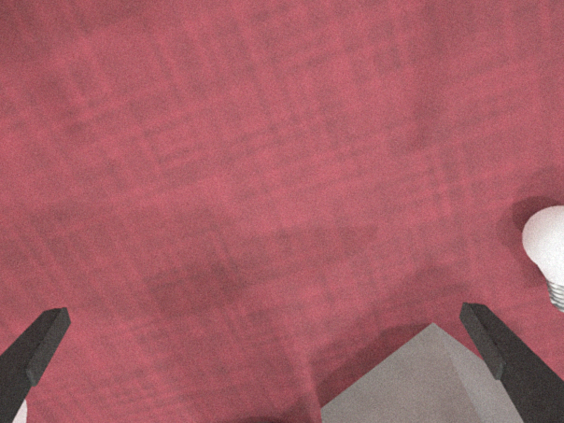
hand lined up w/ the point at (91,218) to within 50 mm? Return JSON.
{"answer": false}
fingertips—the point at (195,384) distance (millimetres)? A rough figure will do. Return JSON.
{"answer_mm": 103}
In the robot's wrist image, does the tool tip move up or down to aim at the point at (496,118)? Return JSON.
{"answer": "up"}
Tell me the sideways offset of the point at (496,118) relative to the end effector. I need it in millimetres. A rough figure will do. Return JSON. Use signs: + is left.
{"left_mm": -78}
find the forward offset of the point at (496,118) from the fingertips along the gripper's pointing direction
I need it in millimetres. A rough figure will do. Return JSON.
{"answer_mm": 48}
